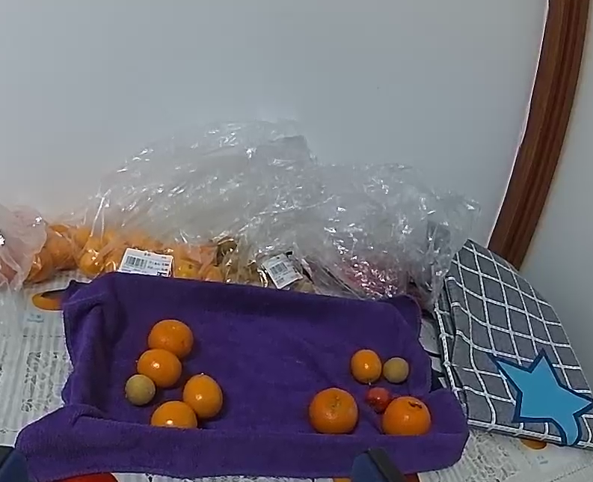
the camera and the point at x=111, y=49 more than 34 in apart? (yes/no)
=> No
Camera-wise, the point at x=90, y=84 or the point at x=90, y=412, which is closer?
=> The point at x=90, y=412
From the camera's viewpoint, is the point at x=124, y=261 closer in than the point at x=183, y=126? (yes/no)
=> Yes
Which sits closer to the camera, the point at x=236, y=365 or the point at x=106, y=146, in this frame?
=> The point at x=236, y=365
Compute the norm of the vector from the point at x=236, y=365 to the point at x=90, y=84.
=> 14.8 in
